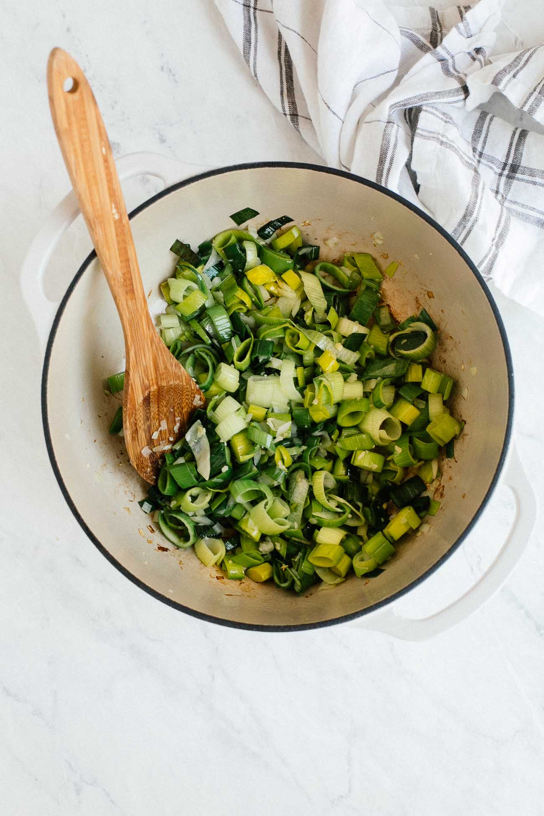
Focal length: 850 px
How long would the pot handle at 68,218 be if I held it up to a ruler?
12.2 cm
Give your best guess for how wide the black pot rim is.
29.5 cm
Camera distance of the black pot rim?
52.8 cm
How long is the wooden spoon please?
26.2 cm
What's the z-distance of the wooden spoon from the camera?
50.3 cm
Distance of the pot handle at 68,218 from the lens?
52.2 cm
